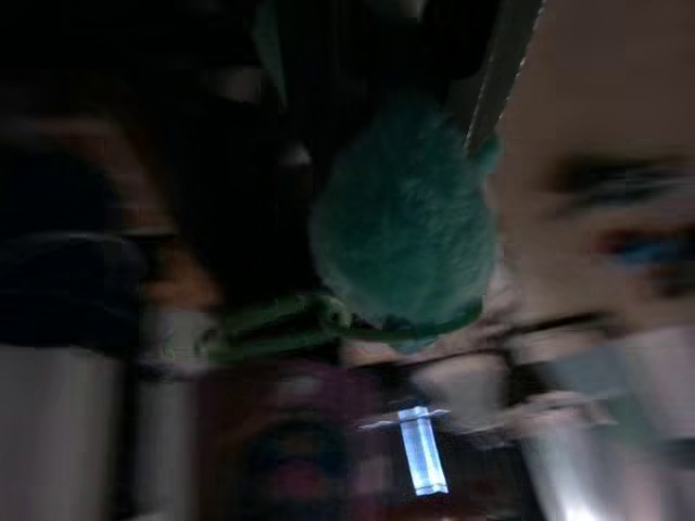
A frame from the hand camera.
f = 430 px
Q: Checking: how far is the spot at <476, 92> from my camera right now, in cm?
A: 6.1
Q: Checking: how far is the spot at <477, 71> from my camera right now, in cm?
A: 5.9
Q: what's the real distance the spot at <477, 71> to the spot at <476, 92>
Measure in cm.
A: 0.3
